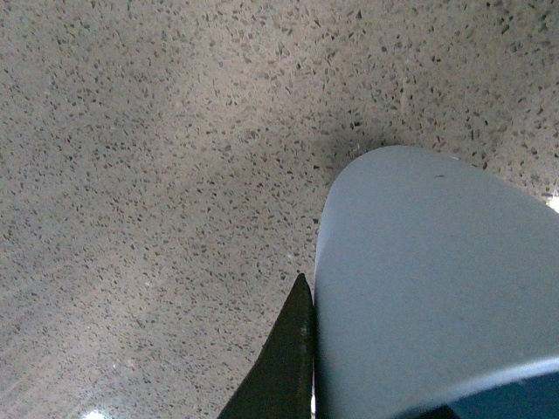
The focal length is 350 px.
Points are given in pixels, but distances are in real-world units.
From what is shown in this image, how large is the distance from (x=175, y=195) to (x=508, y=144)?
157 mm

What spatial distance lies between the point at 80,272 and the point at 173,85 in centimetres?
13.6

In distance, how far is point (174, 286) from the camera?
206 mm

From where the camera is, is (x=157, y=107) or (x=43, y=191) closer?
(x=157, y=107)

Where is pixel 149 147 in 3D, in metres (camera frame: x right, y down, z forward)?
(-0.069, -0.036, 0.185)

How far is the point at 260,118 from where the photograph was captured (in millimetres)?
162

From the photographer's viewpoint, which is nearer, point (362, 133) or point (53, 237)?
point (362, 133)

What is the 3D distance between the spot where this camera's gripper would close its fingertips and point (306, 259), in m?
0.079

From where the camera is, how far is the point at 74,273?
0.733 ft

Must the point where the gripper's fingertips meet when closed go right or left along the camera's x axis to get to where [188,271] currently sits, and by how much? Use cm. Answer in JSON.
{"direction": "left", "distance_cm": 6.1}

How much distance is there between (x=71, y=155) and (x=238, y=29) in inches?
4.76

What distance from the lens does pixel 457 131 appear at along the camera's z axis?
141 millimetres

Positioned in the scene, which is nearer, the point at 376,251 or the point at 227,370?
the point at 376,251

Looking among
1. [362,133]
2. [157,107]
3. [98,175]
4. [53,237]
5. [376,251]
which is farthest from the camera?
[53,237]

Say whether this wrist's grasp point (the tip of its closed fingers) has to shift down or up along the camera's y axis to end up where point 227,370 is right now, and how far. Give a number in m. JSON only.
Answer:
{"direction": "down", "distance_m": 0.075}

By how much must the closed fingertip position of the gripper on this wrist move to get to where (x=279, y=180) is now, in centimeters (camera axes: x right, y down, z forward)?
(-0.9, -3.8, 6.7)

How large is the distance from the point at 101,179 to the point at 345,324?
6.99 inches

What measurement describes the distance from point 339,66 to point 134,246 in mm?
150

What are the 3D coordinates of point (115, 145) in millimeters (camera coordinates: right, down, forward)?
(-89, -38, 190)

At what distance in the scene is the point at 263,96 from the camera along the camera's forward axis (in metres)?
0.159

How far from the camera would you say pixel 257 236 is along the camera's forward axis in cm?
18.3

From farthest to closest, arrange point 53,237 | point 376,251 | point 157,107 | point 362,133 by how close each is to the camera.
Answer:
point 53,237 → point 157,107 → point 362,133 → point 376,251

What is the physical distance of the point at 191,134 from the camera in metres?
0.176

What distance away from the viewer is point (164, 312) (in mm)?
214

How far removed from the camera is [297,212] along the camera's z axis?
0.564 ft

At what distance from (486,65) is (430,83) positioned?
0.067 feet

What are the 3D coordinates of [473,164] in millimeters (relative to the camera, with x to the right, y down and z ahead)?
(81, -21, 143)
